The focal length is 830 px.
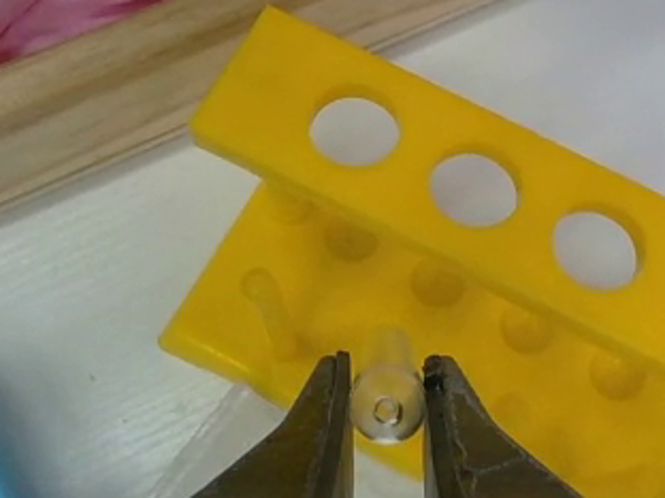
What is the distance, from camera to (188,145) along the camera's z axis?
11.68 inches

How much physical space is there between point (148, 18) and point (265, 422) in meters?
0.13

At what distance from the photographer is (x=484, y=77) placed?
1.005ft

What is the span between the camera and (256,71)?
204 mm

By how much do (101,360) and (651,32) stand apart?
23.3 centimetres

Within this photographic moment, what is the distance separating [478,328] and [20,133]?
0.15m

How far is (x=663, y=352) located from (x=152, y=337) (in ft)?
0.53

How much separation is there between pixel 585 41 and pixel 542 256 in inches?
6.10

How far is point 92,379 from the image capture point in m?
0.27

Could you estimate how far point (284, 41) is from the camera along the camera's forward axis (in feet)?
0.68

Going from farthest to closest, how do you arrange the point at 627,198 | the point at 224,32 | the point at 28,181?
1. the point at 28,181
2. the point at 224,32
3. the point at 627,198

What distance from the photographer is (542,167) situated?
0.20 m

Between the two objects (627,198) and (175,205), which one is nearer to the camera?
(627,198)

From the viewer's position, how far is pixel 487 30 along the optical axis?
31.3 cm

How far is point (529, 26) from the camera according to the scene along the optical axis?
1.030 ft

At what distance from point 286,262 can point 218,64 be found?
0.217 ft

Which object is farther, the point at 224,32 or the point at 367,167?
the point at 224,32

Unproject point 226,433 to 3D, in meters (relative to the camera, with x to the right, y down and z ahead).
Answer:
(-0.033, 0.058, 0.263)

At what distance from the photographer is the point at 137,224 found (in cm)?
28.7

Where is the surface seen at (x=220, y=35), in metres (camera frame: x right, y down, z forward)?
(-0.033, -0.065, 0.257)

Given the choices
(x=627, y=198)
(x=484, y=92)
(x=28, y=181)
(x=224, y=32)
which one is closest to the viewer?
(x=627, y=198)

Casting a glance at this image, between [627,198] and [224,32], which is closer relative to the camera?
[627,198]

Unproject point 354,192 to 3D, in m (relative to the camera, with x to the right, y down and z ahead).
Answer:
(0.005, -0.013, 0.194)
